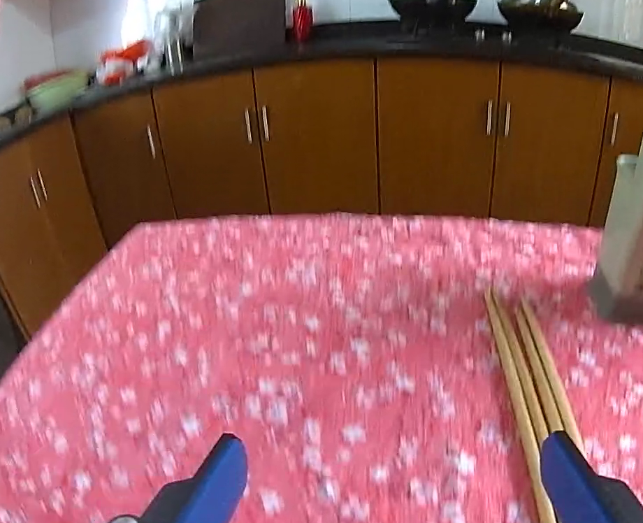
### Estimate the camera's range to the black stone counter at (326,47).
The black stone counter at (326,47) sits about 128.9 cm away.

### For the red floral cloth at (256,361) and the spot at pixel (365,32), whose distance to the camera is larger?
The spot at pixel (365,32) is more distant.

### What's the 3D distance the black stone counter at (326,47) to the red floral cloth at (256,361)?
That's roughly 128.1 cm.

### What is the depth value of the spot at pixel (457,344)?
The depth is 25.6 cm.

### What distance separates the spot at pixel (300,147) from the spot at pixel (400,433)?
Roughly 129.9 cm.

